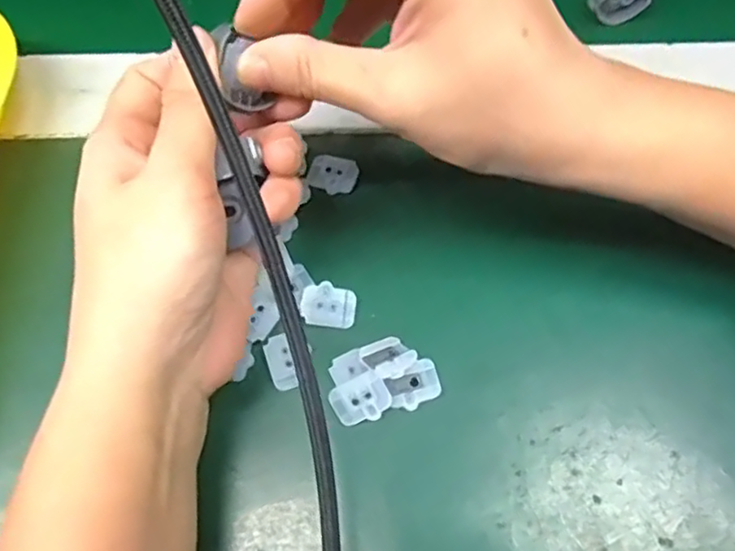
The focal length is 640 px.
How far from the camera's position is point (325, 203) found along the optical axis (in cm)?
27.9

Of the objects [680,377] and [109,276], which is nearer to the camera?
[109,276]

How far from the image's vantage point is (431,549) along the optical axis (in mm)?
242

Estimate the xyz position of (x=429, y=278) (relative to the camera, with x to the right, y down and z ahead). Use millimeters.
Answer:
(26, 1, 266)

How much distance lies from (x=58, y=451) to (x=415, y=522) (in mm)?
132

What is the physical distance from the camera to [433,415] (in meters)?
0.257

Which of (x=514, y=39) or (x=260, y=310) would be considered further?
(x=260, y=310)

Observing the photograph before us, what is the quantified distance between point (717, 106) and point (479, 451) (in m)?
0.148

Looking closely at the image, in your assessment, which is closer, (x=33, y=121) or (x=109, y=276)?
(x=109, y=276)

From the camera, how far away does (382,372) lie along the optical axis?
0.786ft

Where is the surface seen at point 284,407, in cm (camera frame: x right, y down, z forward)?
(-3.3, 5.3, 25.7)

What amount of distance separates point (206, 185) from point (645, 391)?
18.1 cm

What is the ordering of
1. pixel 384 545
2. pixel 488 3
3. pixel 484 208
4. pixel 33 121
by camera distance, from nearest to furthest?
pixel 488 3 → pixel 384 545 → pixel 484 208 → pixel 33 121

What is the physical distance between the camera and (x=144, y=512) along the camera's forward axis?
18.4 centimetres

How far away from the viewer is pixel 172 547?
0.194m

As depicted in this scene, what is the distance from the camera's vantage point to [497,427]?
0.831 ft

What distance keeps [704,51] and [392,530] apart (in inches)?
10.34

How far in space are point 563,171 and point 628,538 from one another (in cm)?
13.2

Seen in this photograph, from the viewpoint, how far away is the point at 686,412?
247 millimetres

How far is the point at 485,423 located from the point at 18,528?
0.533 ft

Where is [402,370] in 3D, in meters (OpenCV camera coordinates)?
(0.013, 0.036, 0.242)

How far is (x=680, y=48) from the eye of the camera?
0.309 m

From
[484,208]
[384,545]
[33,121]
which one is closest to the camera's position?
[384,545]
